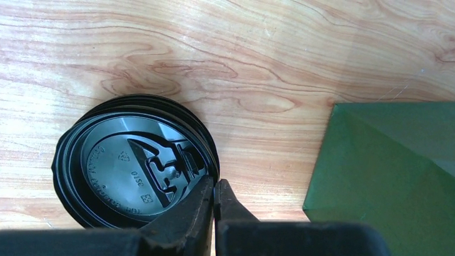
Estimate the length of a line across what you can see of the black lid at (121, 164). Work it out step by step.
True size ≈ 9.3 cm
Edges: (62, 201), (197, 119)
Apparent size = √((197 − 62)² + (201 − 119)²) = 158 px
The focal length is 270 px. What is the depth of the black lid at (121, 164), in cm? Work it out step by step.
Depth = focal length × true size ÷ apparent size = 270 × 9.3 ÷ 158 = 15.9 cm
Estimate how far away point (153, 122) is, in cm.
14.9
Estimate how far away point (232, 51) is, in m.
0.167
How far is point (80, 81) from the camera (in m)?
0.152
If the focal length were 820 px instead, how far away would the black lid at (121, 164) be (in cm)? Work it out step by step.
Depth = focal length × true size ÷ apparent size = 820 × 9.3 ÷ 158 = 48.3 cm
